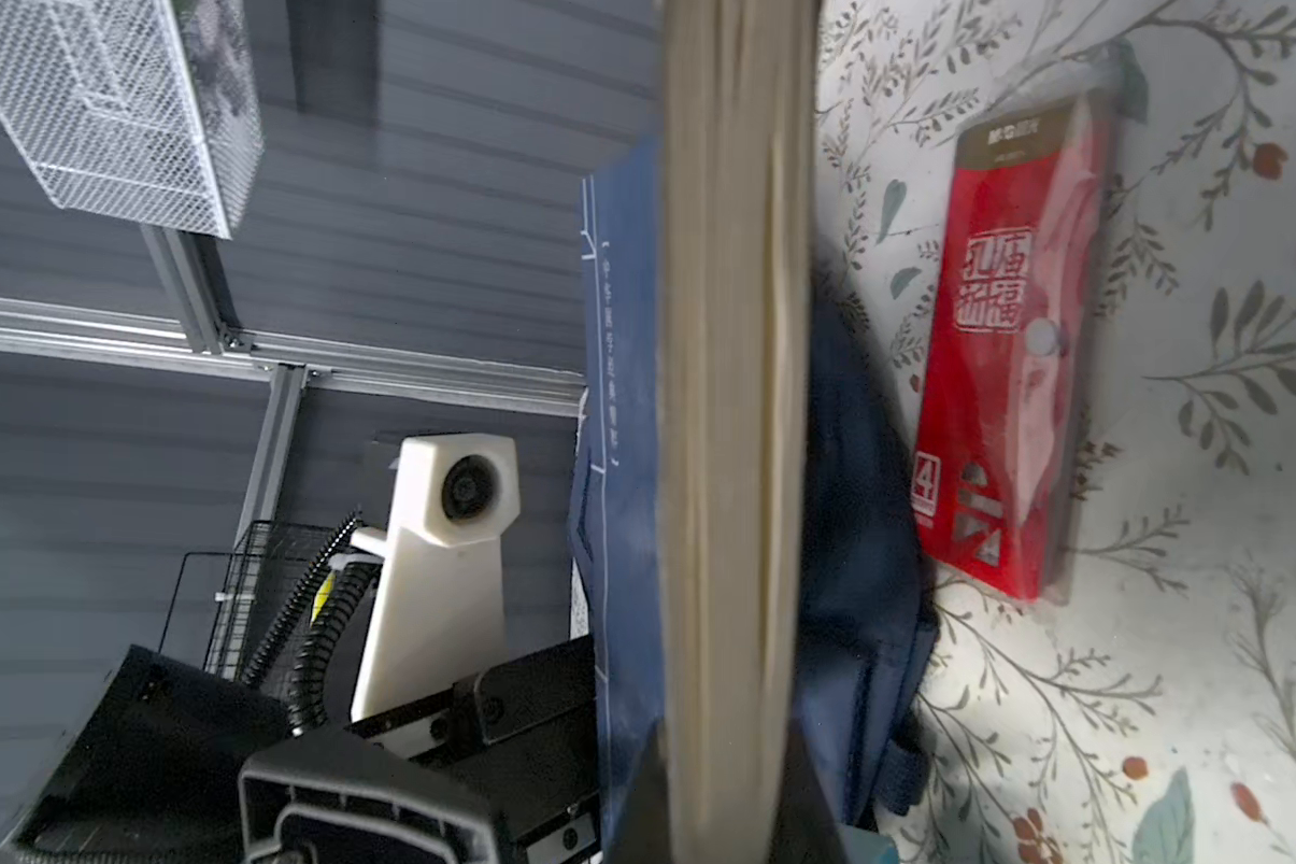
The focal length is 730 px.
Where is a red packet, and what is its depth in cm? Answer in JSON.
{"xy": [1015, 367], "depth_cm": 25.3}
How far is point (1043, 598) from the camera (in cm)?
24.2
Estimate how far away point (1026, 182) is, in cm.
26.0
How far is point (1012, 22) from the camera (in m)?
0.294
